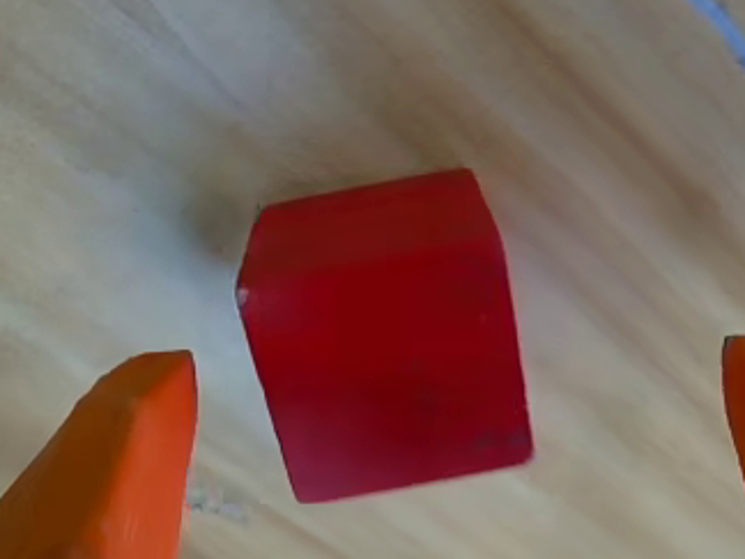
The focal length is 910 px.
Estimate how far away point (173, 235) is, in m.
0.170
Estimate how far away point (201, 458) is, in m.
0.192
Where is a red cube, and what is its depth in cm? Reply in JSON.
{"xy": [373, 286], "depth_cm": 13.3}
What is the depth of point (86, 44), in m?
0.154
